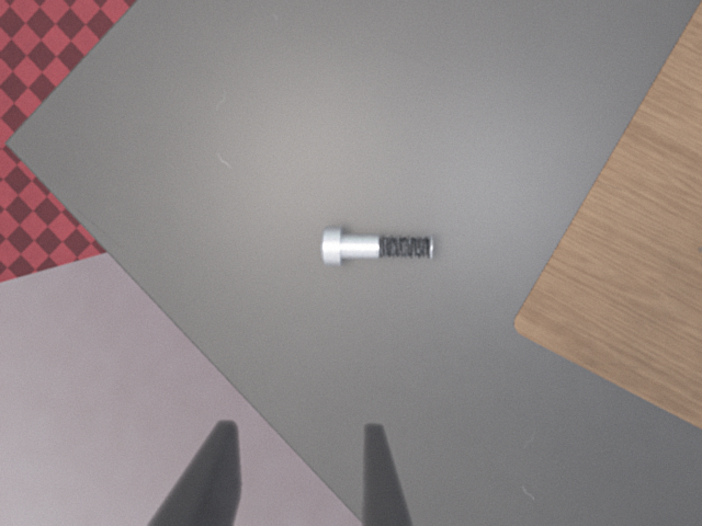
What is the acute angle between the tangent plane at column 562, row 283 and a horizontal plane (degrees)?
0
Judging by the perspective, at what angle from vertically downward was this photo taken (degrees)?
10
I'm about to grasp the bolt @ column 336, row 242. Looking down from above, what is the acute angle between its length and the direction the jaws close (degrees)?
1
